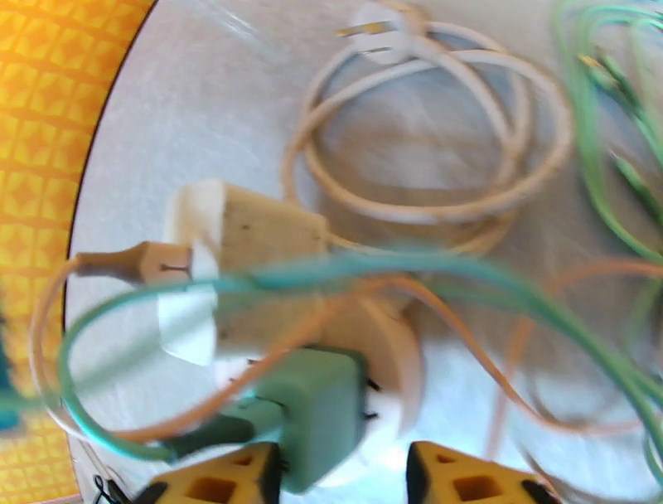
<question>What is the distance between the camera and the surface at 447,63 (cm)? Format: JSON</question>
<answer>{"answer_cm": 14.3}</answer>
<question>Tell me how far it is between the surface at 265,323 and the surface at 506,379. In cm, please. Format: JSON</question>
<answer>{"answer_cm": 10.1}</answer>
<question>nearer the camera? the surface at 265,323 or the surface at 485,482
Format: JSON</question>
<answer>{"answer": "surface at 485,482"}</answer>
<question>Who is nearer to the camera, the surface at 506,379 or the surface at 206,94? Format: JSON</question>
<answer>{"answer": "surface at 506,379"}</answer>
<question>What's the depth to the surface at 209,70 (cm)? Format: JSON</question>
<answer>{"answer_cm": 23.5}</answer>
<question>Let me check the distance from the surface at 418,75 to the surface at 206,94. In cm, please. Format: JSON</question>
<answer>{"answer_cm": 17.0}</answer>
<question>Can you tell how far the surface at 418,75 is from the camera (cm)? Format: JSON</question>
<answer>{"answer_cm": 15.3}</answer>
